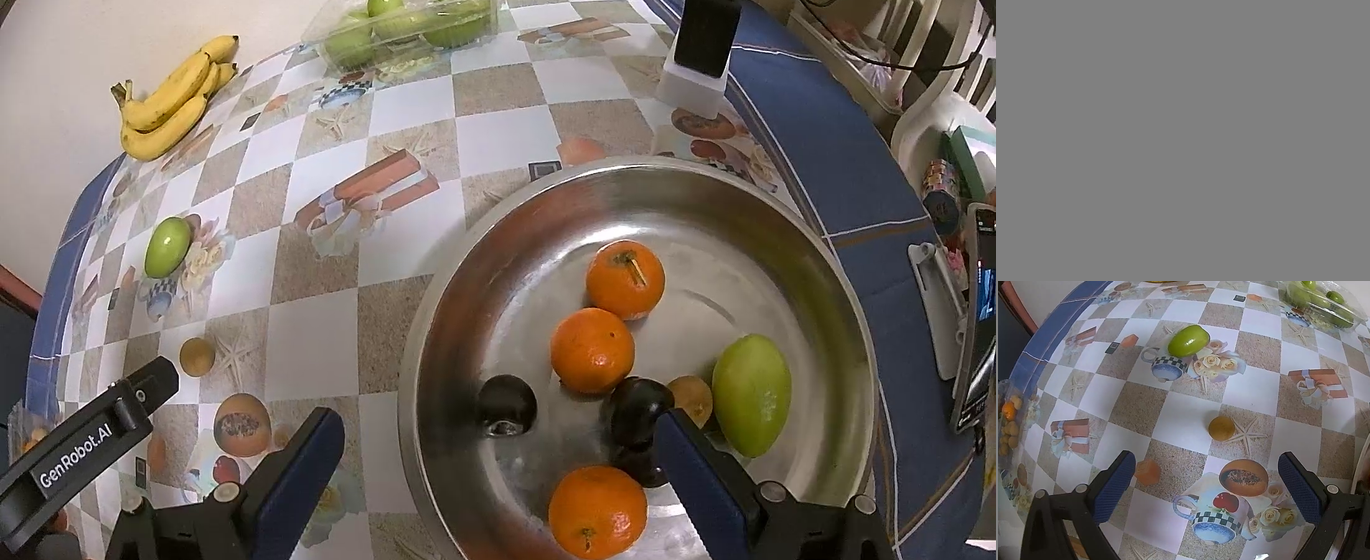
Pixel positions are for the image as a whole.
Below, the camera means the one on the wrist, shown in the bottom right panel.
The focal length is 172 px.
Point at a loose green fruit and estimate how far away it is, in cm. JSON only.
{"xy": [1188, 340], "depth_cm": 20.4}
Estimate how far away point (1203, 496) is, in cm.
15.9
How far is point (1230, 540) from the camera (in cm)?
13.6
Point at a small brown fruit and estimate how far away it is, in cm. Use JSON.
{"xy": [1221, 428], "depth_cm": 16.8}
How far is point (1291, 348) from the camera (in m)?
0.228
